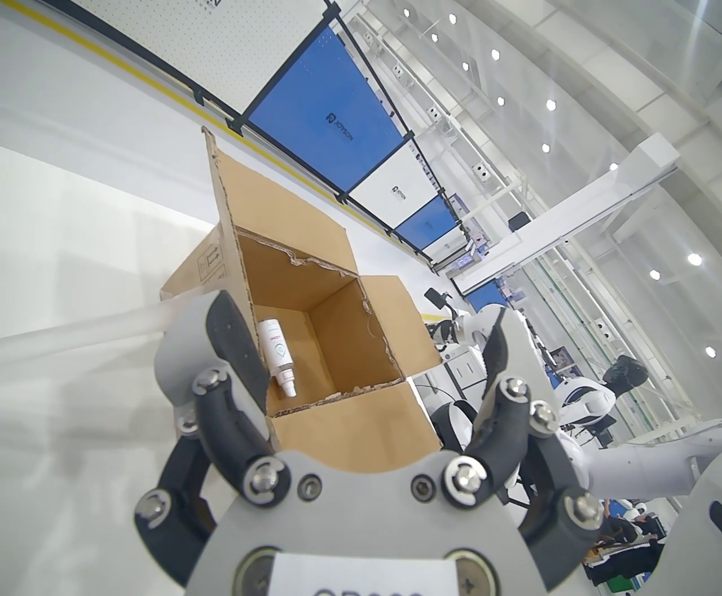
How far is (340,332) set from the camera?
56.3 centimetres

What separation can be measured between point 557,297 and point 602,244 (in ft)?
4.717

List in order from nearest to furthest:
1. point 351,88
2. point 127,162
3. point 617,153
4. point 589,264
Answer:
point 127,162, point 351,88, point 617,153, point 589,264

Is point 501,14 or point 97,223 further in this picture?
point 501,14

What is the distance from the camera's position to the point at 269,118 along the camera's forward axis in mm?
2171

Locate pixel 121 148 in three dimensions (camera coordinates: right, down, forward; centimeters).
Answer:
(-118.3, -72.6, 122.5)

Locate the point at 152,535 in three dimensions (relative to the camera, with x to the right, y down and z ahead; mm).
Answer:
(-50, 56, 58)

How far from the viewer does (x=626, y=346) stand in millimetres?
5097

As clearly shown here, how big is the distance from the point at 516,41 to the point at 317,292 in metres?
7.035

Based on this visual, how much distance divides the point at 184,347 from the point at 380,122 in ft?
9.989

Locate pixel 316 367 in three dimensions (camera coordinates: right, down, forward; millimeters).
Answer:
(-98, 142, 555)

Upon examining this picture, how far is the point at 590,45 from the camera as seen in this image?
3.912 metres

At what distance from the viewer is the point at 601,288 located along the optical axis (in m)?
5.470

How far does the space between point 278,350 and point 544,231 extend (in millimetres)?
5490

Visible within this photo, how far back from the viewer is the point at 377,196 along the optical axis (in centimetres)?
347.2

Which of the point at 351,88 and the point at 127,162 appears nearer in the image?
the point at 127,162

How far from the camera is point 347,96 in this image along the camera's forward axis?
2.251 meters

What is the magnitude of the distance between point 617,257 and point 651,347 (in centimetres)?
188.3

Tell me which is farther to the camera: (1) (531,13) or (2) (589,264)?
(2) (589,264)

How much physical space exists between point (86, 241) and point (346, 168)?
2.903 metres

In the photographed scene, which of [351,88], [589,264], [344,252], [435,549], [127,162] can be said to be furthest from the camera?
[589,264]

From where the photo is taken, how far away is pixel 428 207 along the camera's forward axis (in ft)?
13.285

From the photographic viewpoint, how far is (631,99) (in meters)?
3.689
